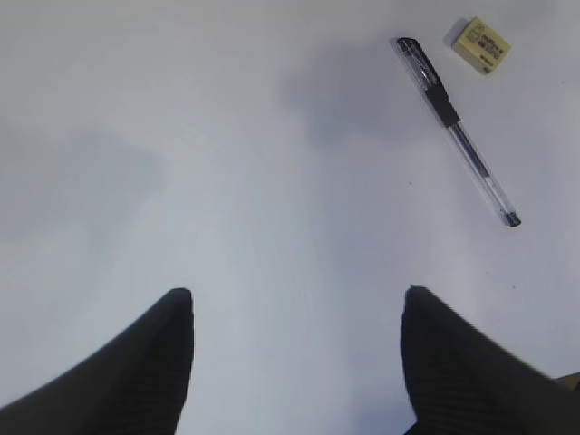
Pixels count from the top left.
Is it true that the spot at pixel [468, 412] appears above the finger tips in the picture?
No

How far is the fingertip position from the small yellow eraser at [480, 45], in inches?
10.2 inches

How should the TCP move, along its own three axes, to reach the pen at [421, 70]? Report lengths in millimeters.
85 millimeters to the right, then 48 millimeters up, then 214 millimeters forward

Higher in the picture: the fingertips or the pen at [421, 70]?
The pen at [421, 70]

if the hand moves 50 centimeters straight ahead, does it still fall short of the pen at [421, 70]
No

